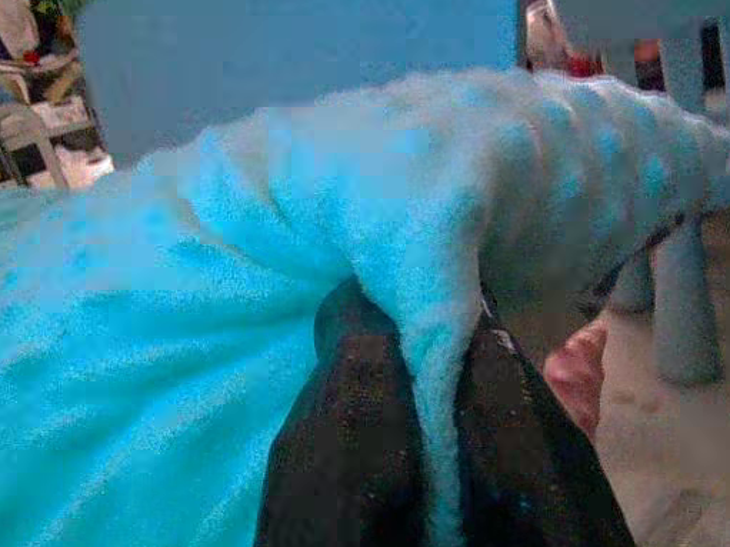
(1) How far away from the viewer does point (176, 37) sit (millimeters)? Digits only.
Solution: 432
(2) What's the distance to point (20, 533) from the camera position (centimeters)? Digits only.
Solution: 9.7
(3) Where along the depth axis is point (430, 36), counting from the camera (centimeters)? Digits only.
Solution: 34.0
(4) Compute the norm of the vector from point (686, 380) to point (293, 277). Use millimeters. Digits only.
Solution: 904
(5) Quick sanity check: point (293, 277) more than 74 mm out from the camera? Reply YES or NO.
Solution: YES
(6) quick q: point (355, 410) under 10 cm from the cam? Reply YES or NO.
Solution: YES
